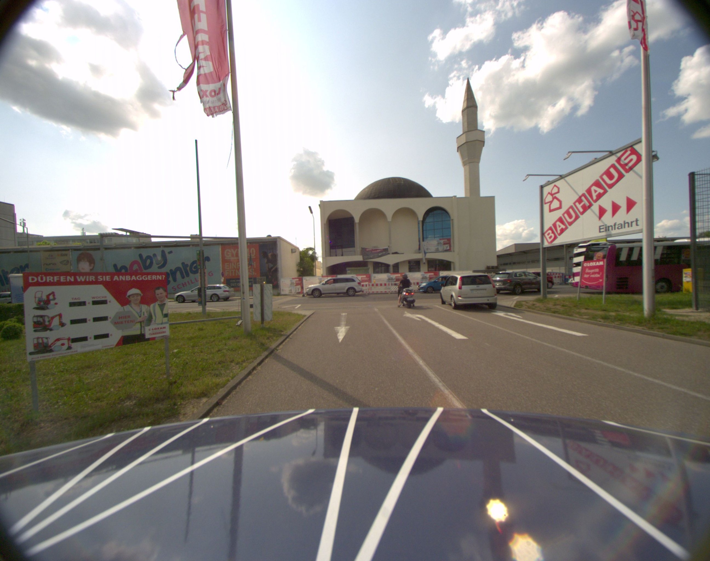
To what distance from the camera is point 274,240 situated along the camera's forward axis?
32274 mm

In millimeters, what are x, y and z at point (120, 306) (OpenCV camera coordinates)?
(-3215, 315, 3399)

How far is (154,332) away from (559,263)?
4385 centimetres

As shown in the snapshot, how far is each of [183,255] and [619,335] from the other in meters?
39.4

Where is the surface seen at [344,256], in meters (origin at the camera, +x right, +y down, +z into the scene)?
(-1.56, -3.46, 32.69)

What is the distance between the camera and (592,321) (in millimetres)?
7658

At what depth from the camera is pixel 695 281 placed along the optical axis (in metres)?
7.24

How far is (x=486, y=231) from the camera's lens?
3330 centimetres

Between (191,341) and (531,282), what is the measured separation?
20.4 meters

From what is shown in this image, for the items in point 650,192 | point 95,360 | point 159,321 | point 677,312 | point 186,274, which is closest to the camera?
point 95,360

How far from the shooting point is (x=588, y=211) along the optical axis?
31.2 ft

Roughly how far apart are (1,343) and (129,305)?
7.83 meters

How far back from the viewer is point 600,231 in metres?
9.12

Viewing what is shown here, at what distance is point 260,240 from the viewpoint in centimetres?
3227

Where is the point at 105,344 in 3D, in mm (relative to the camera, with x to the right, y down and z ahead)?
(-3297, 800, 3274)

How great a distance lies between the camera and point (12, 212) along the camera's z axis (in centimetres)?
7428

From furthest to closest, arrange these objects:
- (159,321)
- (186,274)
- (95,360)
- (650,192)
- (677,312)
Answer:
(186,274) → (677,312) → (650,192) → (159,321) → (95,360)

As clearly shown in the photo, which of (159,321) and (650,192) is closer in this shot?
(159,321)

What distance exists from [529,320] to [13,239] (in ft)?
417

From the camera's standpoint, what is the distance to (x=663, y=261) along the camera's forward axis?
17275 mm

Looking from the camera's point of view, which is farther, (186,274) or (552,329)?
(186,274)

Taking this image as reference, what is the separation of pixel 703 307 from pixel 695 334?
305cm
